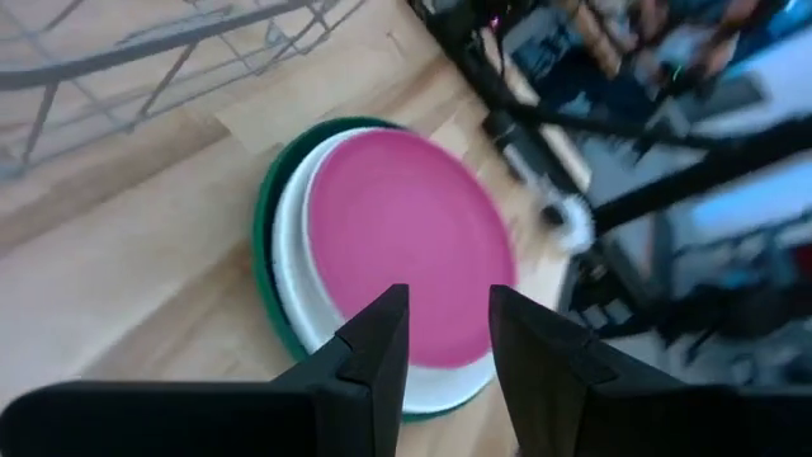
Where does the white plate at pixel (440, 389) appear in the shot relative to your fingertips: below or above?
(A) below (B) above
A
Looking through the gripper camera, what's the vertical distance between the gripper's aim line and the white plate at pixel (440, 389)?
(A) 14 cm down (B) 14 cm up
A
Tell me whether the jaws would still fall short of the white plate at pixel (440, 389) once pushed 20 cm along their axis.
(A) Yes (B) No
B
